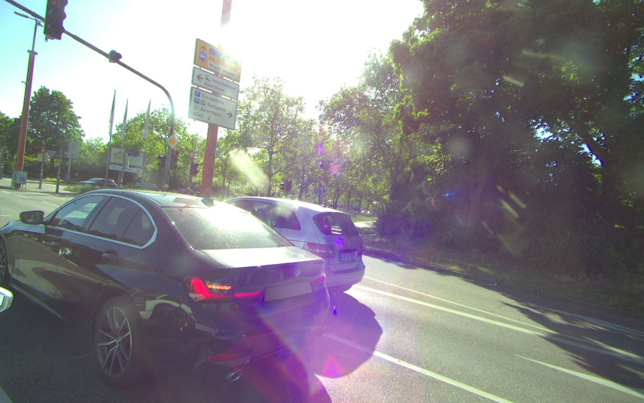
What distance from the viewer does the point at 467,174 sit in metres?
12.8

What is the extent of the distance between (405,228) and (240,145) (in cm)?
2146

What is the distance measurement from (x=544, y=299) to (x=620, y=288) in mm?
3097

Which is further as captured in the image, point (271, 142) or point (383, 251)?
point (271, 142)

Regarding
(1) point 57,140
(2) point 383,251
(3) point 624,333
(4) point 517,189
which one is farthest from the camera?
(1) point 57,140

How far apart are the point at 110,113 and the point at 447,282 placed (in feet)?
118

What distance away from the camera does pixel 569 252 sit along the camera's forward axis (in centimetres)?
1103

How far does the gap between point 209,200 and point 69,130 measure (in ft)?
228

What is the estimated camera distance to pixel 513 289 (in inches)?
377

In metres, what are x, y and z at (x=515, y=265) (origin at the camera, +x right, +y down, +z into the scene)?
(6.96, 1.91, 11.97)

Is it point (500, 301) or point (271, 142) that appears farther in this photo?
point (271, 142)

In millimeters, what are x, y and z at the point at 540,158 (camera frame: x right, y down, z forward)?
(9265, -2165, 14162)

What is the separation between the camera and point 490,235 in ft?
43.1

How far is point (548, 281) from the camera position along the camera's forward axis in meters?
10.5

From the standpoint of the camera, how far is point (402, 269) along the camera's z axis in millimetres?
10551

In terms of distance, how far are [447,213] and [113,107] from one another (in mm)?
33466

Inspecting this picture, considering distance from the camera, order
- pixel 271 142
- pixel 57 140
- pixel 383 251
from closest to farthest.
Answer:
1. pixel 383 251
2. pixel 271 142
3. pixel 57 140

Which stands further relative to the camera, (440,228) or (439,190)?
(439,190)

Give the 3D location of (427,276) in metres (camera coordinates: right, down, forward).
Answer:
(3.14, 1.91, 9.95)

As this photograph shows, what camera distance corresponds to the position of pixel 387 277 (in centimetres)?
880

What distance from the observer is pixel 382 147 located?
3300cm

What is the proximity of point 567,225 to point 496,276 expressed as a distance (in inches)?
174

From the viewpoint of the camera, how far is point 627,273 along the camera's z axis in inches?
415
